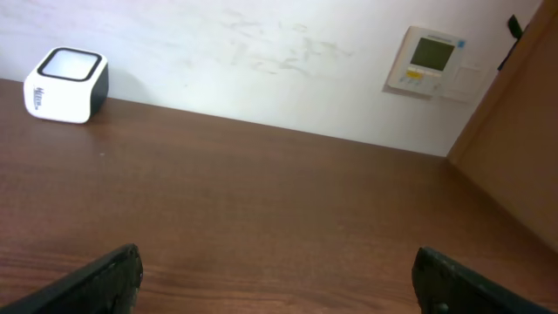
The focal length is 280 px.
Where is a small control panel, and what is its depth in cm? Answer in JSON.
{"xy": [429, 59], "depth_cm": 60.4}
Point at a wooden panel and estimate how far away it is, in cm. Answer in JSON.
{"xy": [523, 139], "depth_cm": 55.7}
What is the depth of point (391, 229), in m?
0.41
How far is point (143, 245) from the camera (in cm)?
28.9
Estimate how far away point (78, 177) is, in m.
0.35
